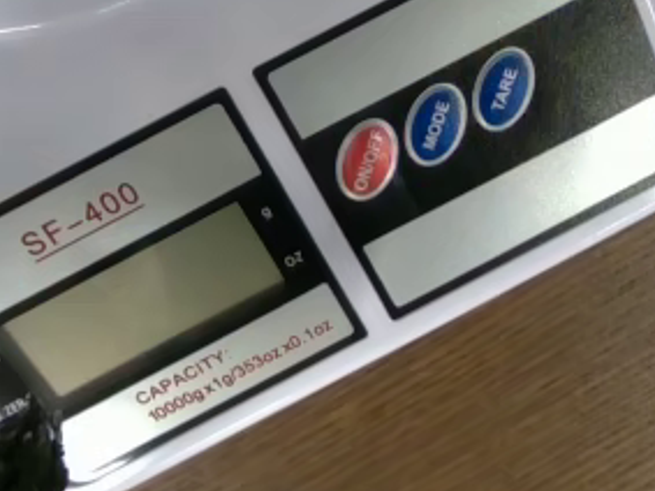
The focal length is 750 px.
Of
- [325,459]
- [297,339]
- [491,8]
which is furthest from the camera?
[325,459]

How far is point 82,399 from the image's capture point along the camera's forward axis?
154 mm

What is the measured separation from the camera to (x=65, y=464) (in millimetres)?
159

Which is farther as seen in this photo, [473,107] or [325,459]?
[325,459]

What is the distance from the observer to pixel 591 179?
0.143m

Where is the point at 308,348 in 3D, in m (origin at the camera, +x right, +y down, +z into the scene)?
(-0.003, 0.020, 0.153)

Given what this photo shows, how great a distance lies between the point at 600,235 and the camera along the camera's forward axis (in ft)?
0.483

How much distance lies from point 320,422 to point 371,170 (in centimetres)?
6.4

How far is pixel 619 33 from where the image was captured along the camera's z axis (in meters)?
0.133

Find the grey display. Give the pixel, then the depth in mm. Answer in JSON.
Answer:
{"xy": [137, 302], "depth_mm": 148}

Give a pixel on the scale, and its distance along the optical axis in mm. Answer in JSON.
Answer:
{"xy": [447, 244], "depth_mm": 147}

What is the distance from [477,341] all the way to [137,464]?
75mm

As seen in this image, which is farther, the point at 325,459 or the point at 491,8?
the point at 325,459

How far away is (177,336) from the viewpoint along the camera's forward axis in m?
0.151

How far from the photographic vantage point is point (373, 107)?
0.450ft

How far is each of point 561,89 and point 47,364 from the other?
0.110 meters

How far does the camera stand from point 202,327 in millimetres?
151

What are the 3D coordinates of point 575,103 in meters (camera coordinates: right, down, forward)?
(0.047, -0.027, 0.138)

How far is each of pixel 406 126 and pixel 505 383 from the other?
68 millimetres
